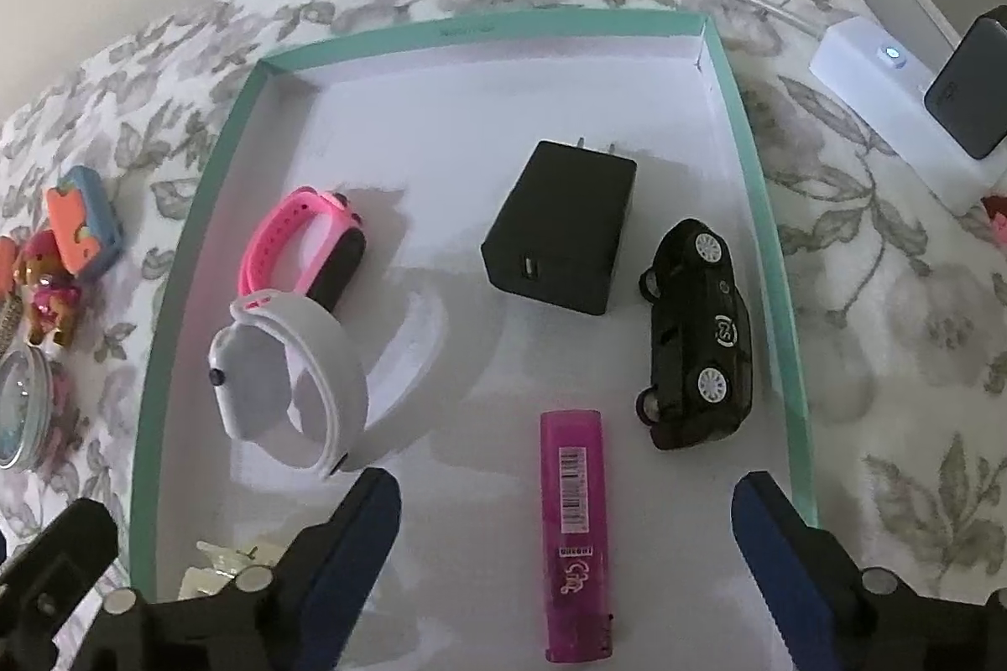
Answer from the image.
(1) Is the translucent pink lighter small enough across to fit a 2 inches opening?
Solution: Yes.
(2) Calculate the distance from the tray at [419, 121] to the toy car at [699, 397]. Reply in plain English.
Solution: About 6.9 inches, straight-line.
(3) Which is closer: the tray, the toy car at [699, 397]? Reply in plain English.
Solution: Pretty sure it's the toy car.
